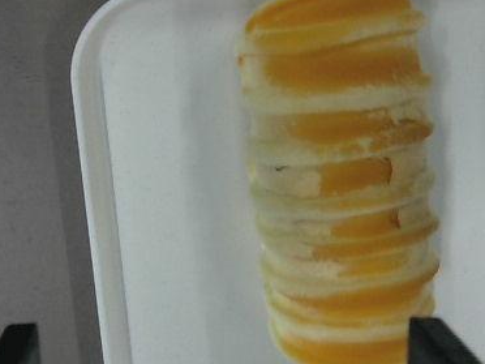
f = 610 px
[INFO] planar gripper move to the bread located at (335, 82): 1.6 inches to the right, 2.5 inches up
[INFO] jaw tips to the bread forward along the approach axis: 1.8 inches
